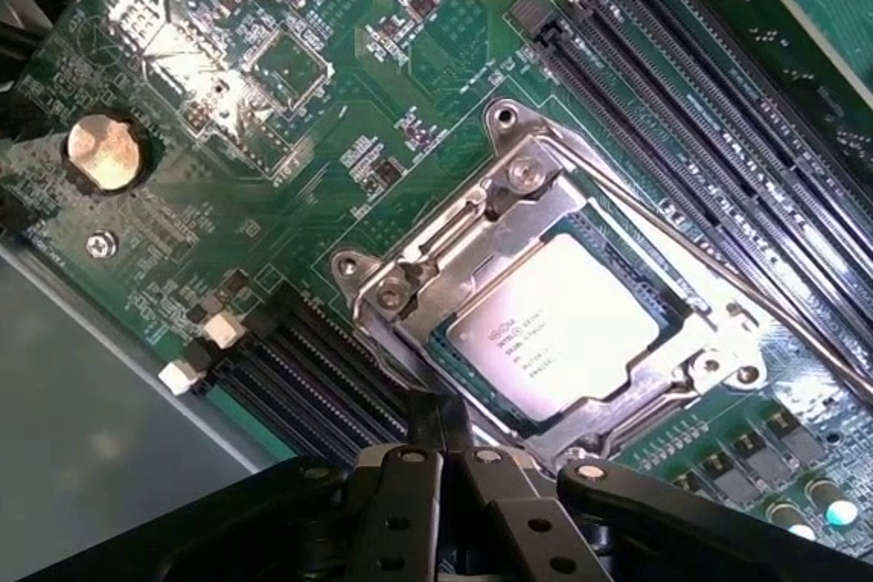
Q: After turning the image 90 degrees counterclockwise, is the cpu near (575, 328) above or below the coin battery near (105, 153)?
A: above
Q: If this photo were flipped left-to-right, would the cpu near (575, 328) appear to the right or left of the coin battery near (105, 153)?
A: left
